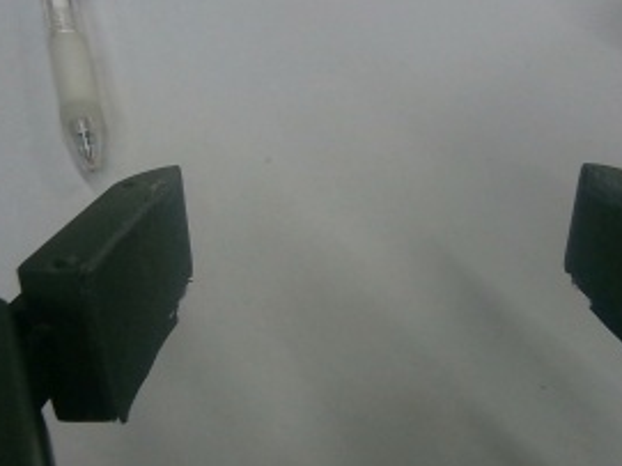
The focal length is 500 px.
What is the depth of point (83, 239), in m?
0.071
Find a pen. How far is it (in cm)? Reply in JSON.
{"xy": [74, 76], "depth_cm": 15.8}
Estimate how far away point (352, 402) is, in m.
0.113
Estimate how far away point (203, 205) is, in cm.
14.0
